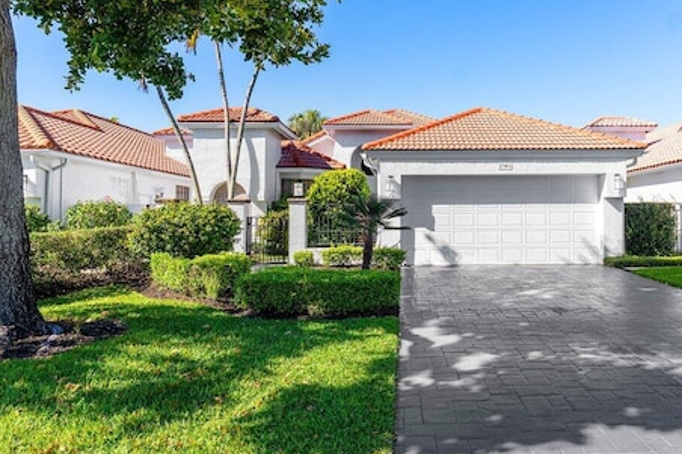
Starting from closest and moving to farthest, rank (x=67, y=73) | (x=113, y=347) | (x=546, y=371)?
1. (x=546, y=371)
2. (x=113, y=347)
3. (x=67, y=73)

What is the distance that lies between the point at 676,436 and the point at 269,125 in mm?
19322

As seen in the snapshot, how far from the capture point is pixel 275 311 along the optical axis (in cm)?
796

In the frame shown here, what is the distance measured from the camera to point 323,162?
76.1 ft

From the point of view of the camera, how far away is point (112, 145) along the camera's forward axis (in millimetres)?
21787

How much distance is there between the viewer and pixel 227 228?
11145 mm

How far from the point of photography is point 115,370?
5.27 meters

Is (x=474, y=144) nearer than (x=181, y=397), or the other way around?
(x=181, y=397)

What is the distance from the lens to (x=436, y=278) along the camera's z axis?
39.4 feet

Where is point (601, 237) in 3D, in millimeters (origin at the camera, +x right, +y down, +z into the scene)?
(8538, 342, 13814)

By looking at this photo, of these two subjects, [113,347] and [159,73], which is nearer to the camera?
[113,347]

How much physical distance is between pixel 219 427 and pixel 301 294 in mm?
3857

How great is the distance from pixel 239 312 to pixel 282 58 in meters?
4.67

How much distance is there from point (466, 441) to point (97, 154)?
19.3 meters

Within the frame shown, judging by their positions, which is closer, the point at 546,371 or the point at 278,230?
the point at 546,371

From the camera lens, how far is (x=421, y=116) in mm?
28254

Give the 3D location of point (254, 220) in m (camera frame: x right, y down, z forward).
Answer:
(-2.91, -0.23, 15.67)

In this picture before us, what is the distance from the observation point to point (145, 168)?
21326 mm

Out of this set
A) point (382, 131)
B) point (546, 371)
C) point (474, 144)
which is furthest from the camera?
point (382, 131)

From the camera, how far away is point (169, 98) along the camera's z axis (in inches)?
371

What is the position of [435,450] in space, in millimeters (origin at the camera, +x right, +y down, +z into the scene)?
(760, 1765, 3536)

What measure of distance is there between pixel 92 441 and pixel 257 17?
5.53 metres

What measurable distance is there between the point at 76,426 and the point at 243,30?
18.6ft
